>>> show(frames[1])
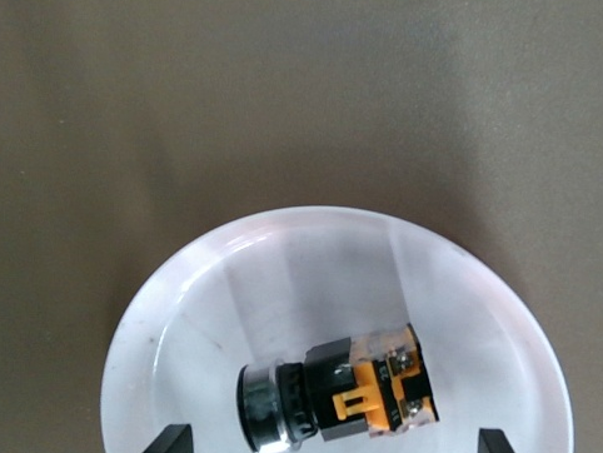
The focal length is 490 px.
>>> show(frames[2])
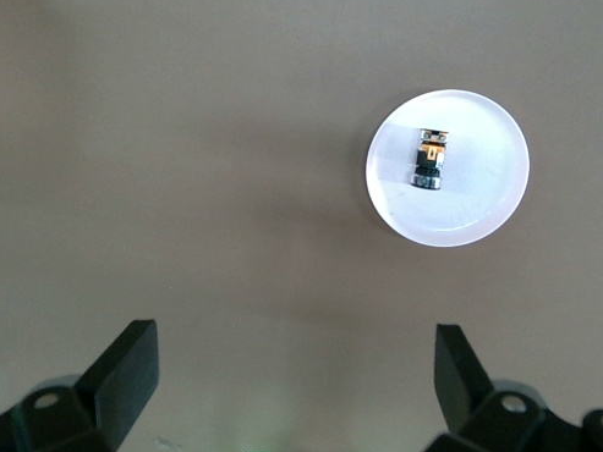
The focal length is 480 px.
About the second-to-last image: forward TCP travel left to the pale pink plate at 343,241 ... 2.8cm
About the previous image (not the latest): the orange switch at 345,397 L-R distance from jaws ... 0.2cm right
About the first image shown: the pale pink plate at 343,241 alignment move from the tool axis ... 0.0cm right, 6.5cm up
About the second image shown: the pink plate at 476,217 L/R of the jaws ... Right
